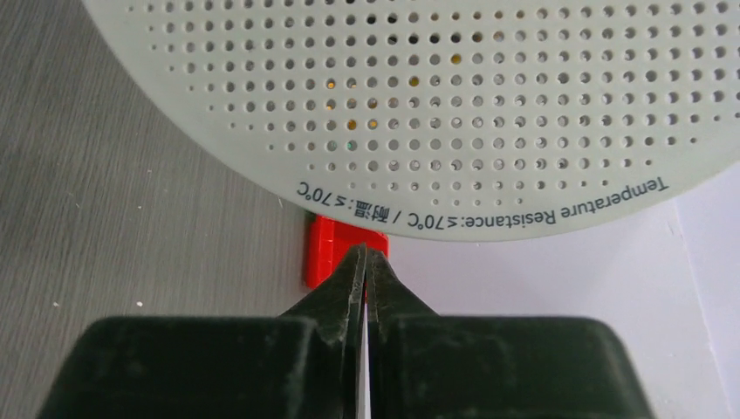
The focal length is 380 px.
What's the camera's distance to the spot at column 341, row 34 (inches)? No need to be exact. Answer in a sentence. The z-distance from the camera to the spot at column 341, row 34 is 3 in.
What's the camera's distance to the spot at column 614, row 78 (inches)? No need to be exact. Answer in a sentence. The z-distance from the camera to the spot at column 614, row 78 is 3 in.
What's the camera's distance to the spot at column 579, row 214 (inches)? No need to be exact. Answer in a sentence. The z-distance from the camera to the spot at column 579, row 214 is 3 in.
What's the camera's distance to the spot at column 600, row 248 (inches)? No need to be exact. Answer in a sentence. The z-distance from the camera to the spot at column 600, row 248 is 28 in.
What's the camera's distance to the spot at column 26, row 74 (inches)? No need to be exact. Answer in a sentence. The z-distance from the camera to the spot at column 26, row 74 is 10 in.
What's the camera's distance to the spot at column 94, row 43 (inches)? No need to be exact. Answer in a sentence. The z-distance from the camera to the spot at column 94, row 43 is 12 in.
